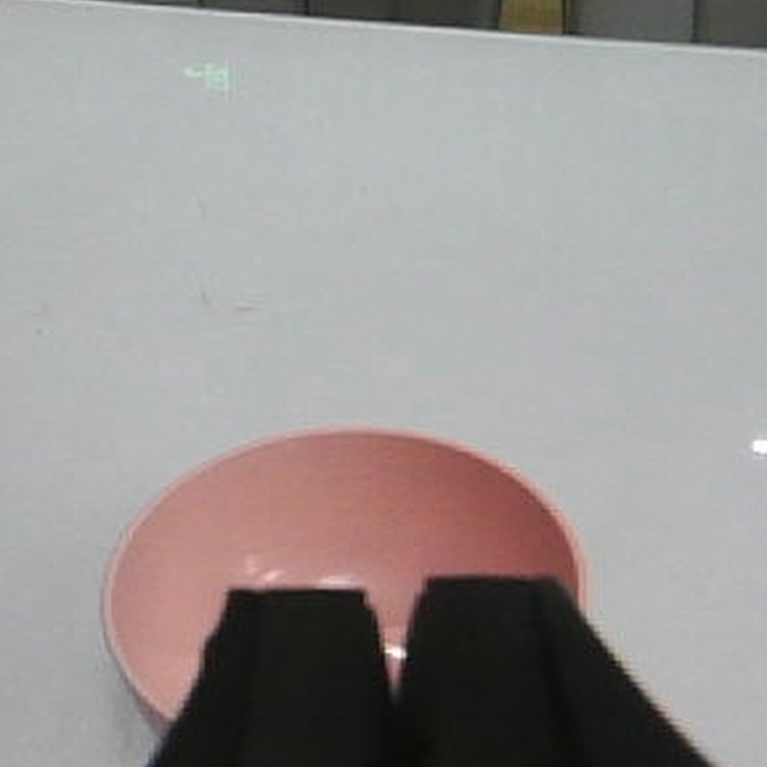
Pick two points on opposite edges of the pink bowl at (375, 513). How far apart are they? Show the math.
Actual span ≈ 13.2 cm
Opposite edges: (103, 606), (546, 507)
Span in the image = √((546 − 103)² + (606 − 507)²) = 454 px
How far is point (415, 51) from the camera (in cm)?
88.5
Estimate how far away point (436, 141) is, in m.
0.759
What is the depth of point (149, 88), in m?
0.836
